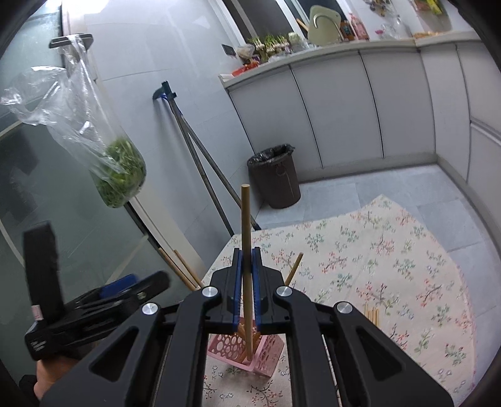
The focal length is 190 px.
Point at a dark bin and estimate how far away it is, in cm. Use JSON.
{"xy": [276, 178], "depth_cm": 99.7}
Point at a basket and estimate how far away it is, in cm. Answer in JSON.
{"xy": [225, 344], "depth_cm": 23.7}
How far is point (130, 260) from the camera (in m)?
0.347
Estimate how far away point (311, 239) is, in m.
0.429
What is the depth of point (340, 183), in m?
1.063
